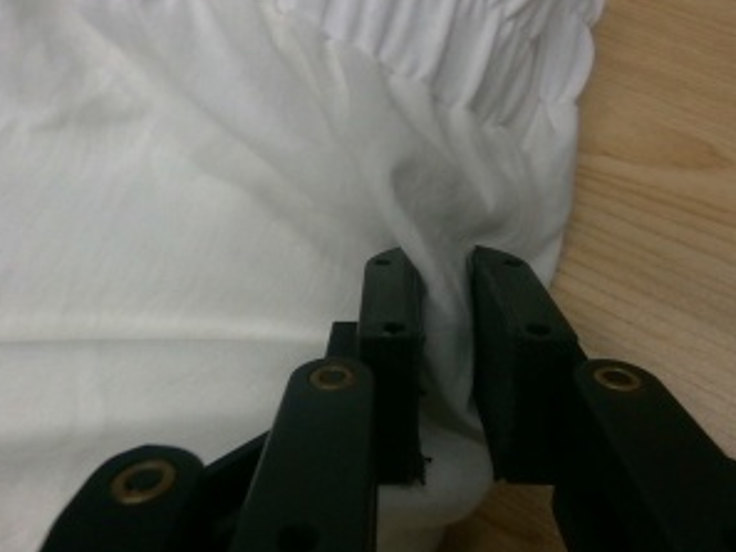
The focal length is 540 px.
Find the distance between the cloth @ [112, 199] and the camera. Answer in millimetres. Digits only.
120
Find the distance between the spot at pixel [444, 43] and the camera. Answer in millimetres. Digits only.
120
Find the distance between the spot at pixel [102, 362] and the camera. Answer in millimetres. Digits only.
102
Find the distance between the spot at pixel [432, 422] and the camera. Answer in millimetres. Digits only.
86
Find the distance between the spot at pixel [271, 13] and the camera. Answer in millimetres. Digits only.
144
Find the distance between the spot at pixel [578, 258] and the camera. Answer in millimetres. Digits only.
113
